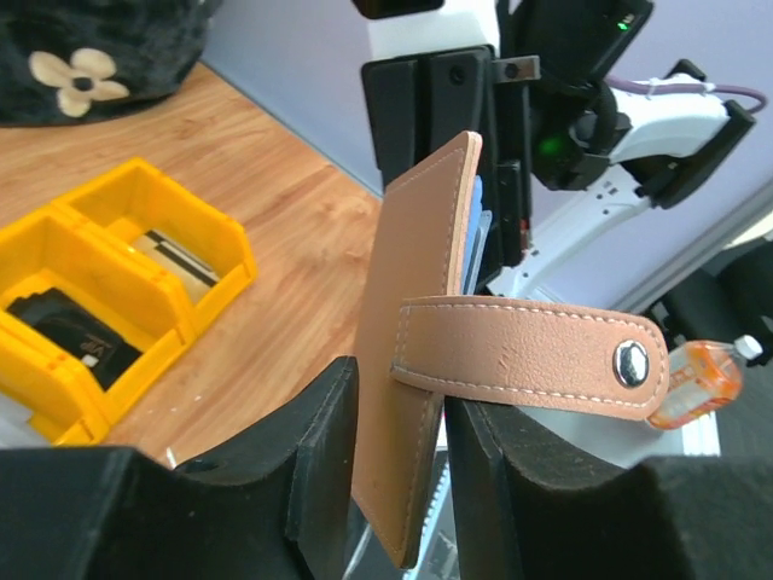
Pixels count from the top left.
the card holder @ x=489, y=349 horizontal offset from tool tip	right: 0.8 inches
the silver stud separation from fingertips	2.6 inches
